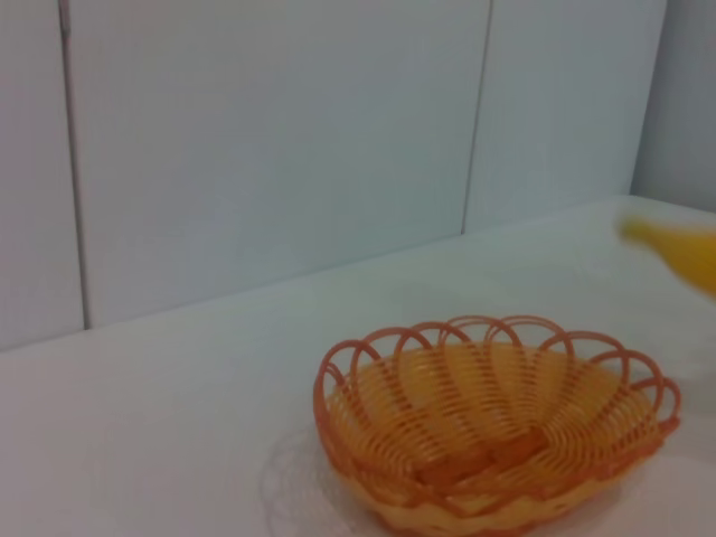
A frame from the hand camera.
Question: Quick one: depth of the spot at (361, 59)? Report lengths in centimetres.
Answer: 51.0

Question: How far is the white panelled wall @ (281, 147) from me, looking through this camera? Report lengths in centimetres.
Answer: 48.6

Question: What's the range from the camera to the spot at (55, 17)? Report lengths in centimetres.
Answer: 35.9

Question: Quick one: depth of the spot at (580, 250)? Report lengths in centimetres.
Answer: 65.0

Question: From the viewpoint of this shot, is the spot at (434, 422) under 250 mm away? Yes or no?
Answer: No

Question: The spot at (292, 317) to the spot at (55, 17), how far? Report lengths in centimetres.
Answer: 22.9

